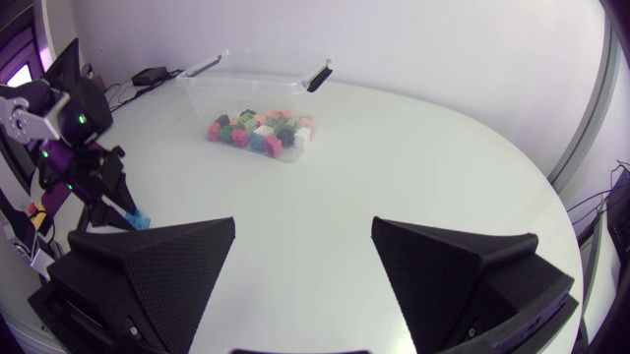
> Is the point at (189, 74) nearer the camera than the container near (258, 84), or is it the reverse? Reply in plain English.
The container near (258, 84), it seems.
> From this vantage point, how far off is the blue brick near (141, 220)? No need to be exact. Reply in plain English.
Looks like 27 cm.
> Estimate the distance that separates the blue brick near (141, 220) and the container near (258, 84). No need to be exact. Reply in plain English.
~28 cm
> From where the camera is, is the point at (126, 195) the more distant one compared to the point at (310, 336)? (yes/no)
Yes.
